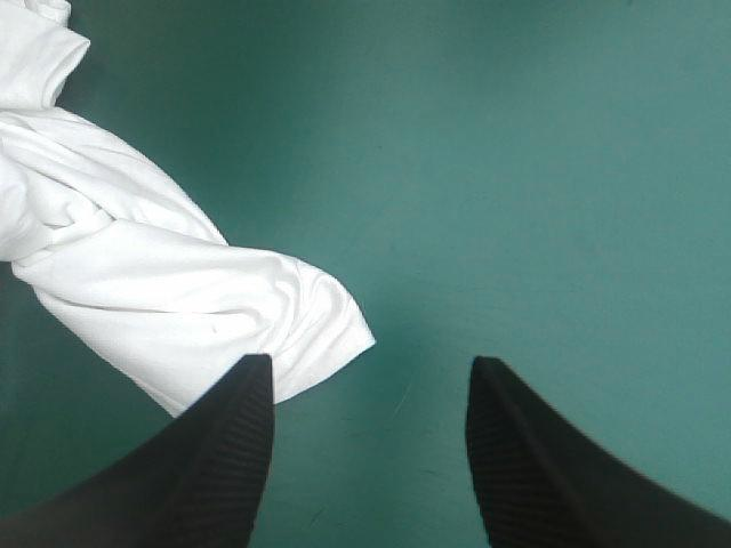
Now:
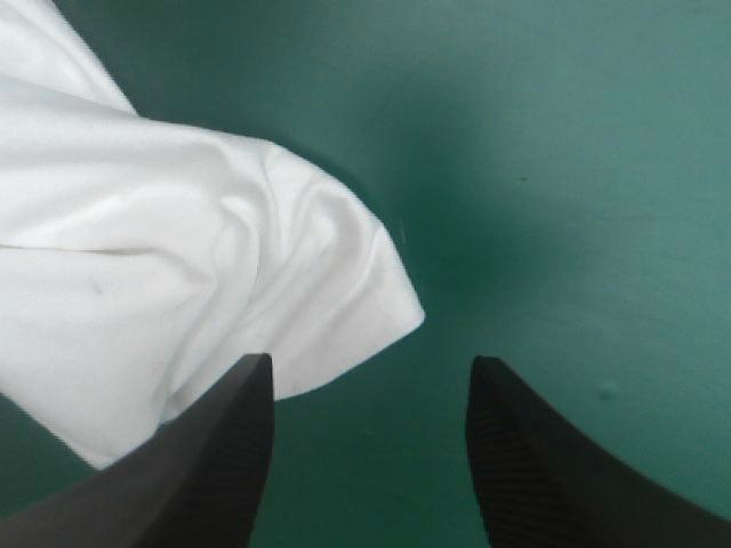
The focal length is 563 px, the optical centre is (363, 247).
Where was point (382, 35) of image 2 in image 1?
[349, 211]
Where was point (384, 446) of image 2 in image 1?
[359, 425]
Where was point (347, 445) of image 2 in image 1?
[338, 426]
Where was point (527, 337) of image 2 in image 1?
[429, 351]
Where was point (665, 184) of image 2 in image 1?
[481, 271]
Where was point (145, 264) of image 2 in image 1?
[234, 321]
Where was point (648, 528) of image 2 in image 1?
on the gripper
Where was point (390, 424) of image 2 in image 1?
[362, 410]
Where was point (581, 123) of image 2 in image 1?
[440, 246]
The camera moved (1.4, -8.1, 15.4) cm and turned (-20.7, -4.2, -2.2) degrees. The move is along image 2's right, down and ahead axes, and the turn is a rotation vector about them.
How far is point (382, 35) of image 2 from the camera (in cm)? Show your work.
In image 1: (349, 211)
Lens distortion: small
Corrected for the turn = (349, 211) rotated by (20.7, 4.2, 2.2) degrees = (397, -8)
Disparity in y = -8 - 35 = -43 px
Pixels from centre = -8 - 247 = -255 px
Depth = (focal length × move down - pixels from centre × move ahead) / disparity = (563 × (-8.1) - (-255) × 15.4) / (-43) = (-4560.3 - (-3927)) / (-43) = -633.3 / (-43) = 14.7 cm
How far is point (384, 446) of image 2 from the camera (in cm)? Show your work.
In image 1: (359, 425)
Lens distortion: small
Corrected for the turn = (359, 425) rotated by (20.7, 4.2, 2.2) degrees = (397, 217)
Disparity in y = 217 - 446 = -229 px
Pixels from centre = 217 - 247 = -30 px
Depth = (focal length × move down - pixels from centre × move ahead) / disparity = (563 × (-8.1) - (-30) × 15.4) / (-229) = (-4560.3 - (-462)) / (-229) = -4098.3 / (-229) = 17.9 cm
